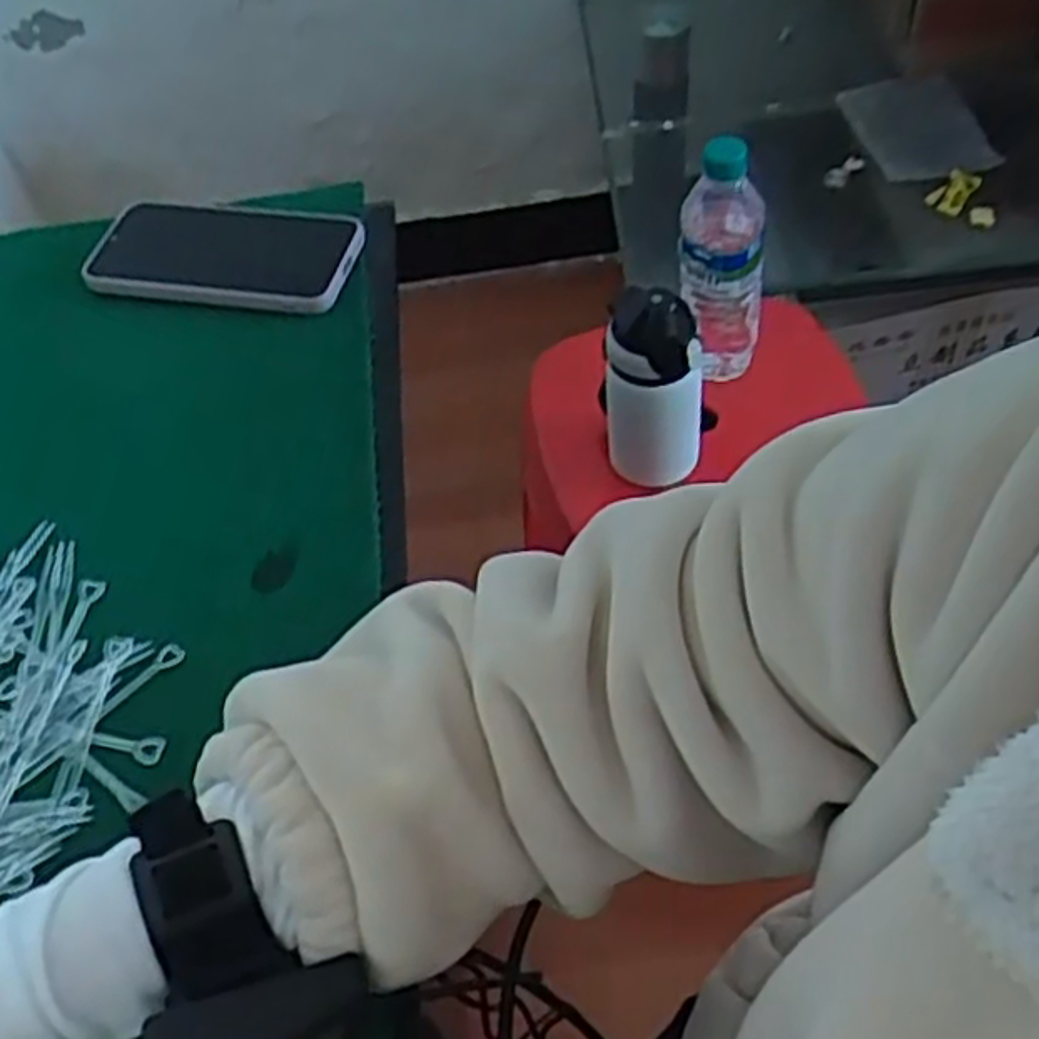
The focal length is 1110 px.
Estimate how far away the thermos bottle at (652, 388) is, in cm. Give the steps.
Endpoints: (652, 287), (652, 489)
Real span ≈ 15.9 cm
Apparent span = 489 - 287 = 202 px
Depth = focal length · real span / apparent span = 1110 · 15.9 / 202 = 87.4 cm
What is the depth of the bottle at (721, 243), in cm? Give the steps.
Endpoints: (726, 134), (715, 381)
Real span ≈ 20.1 cm
Apparent span = √((726 - 715)² + (381 - 134)²) = 247 px
Depth = focal length · real span / apparent span = 1110 · 20.1 / 247 = 90.3 cm
